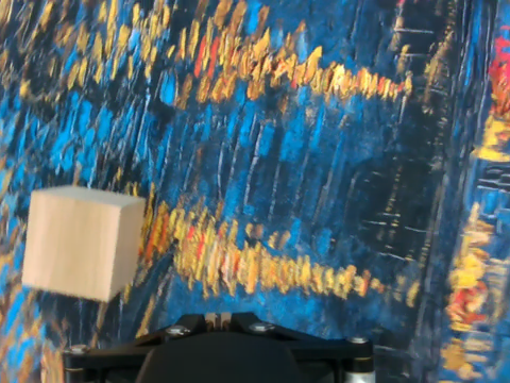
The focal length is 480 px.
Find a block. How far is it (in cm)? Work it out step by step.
Pixel: (84, 230)
Edges: (28, 234), (137, 251)
Span in pixels = sqrt((137 - 28)^2 + (251 - 234)^2) = 110 px
True span: about 7.4 cm
Depth = focal length * true span / span in pixels = 480 * 7.4 / 110 = 32.3 cm
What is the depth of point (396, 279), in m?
0.338
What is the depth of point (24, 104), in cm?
35.6
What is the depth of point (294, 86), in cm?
33.3
